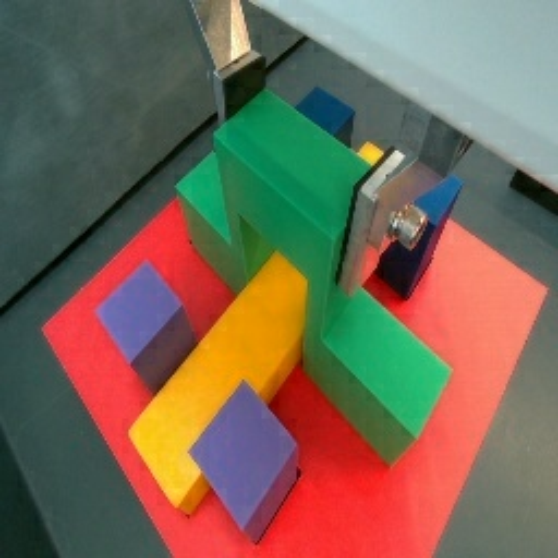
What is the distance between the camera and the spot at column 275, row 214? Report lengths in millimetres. 134 millimetres
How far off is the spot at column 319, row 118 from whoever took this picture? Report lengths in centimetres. 20.5 centimetres
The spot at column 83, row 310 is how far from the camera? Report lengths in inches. 8.8 inches
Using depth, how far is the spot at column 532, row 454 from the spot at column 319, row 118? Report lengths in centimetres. 21.5 centimetres
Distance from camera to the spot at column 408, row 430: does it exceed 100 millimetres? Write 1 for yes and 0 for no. 1
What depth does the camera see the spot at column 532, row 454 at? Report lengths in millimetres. 223 millimetres
